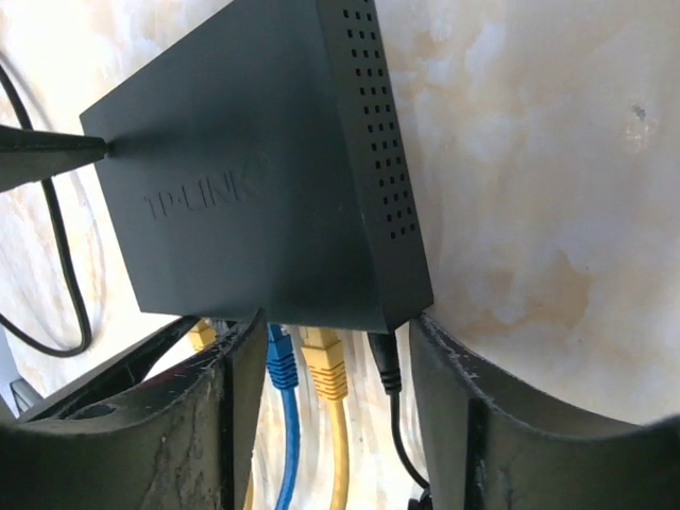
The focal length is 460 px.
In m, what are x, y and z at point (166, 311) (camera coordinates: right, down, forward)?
(-0.080, 0.026, 0.213)

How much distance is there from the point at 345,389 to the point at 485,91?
110 millimetres

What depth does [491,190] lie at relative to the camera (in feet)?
0.400

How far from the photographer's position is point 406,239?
0.133 m

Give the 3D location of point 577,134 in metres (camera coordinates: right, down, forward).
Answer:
(0.055, -0.028, 0.104)

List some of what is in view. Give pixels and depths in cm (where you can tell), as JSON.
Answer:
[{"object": "black plug", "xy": [385, 367], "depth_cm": 14.3}, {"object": "blue plug", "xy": [282, 367]}, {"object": "yellow plug", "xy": [325, 367], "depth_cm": 16.1}]

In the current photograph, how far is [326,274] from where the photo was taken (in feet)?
0.447

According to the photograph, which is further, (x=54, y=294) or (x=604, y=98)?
(x=54, y=294)

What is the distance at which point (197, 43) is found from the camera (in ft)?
0.477

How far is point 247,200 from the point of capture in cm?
15.1

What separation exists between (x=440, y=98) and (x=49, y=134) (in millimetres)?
147

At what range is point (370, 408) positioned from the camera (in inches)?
7.01

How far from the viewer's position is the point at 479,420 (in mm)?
68

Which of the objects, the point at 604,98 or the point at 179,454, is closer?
the point at 179,454

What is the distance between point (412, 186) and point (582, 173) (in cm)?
4.7

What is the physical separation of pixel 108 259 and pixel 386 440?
0.227 meters

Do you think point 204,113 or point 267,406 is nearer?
point 267,406

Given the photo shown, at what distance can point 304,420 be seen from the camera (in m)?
0.209
